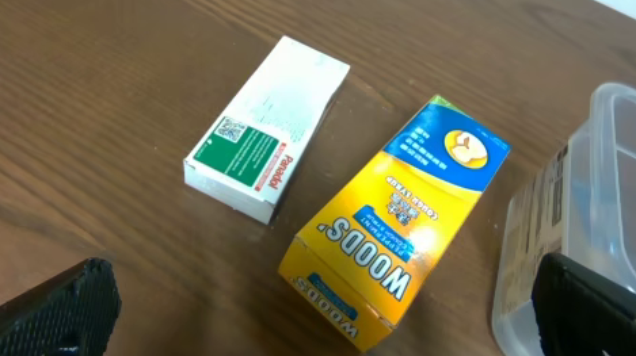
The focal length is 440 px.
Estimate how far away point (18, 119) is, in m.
0.238
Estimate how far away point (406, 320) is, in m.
0.225
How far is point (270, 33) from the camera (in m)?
0.339
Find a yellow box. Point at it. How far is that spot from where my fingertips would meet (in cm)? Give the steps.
Where the fingertips would meet: at (311, 279), depth ≈ 9.5 cm
Yellow box: at (368, 249), depth ≈ 19.8 cm
Ahead = object depth - fingertip depth = 19.8 - 9.5 = 10.3 cm
Right of the fingertips ≈ 2.4 cm
Down from the fingertips ≈ 2.3 cm
Distance = √(ahead² + right² + down²) = √(10.3² + 2.4² + 2.3²) = 10.8 cm
